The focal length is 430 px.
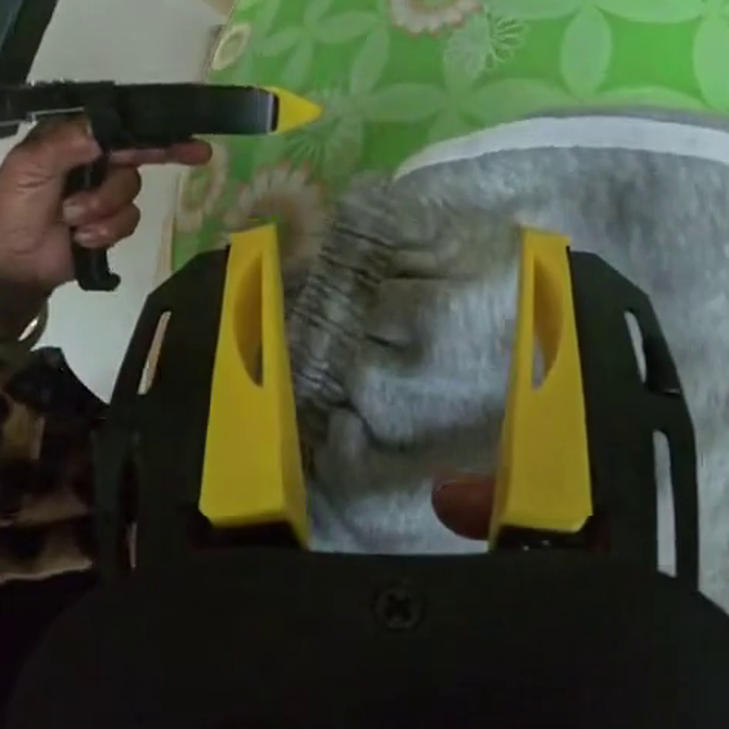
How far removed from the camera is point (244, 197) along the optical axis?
0.336 metres

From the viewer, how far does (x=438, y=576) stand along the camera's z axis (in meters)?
0.053

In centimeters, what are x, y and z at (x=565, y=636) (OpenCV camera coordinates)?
(2.4, 3.6, 4.6)

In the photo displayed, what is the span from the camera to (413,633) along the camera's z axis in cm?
4.9

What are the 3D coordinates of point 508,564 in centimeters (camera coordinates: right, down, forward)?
(1.8, 2.7, 5.3)

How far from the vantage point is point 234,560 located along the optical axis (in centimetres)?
5.6

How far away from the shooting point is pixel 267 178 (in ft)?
1.053

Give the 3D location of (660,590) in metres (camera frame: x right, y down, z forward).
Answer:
(0.040, 0.034, 0.048)

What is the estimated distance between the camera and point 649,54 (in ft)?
0.523

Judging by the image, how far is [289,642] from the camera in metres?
0.049

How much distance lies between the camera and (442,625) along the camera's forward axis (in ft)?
0.160

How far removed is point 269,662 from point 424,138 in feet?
0.862

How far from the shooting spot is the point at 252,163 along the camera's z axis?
33.4 cm
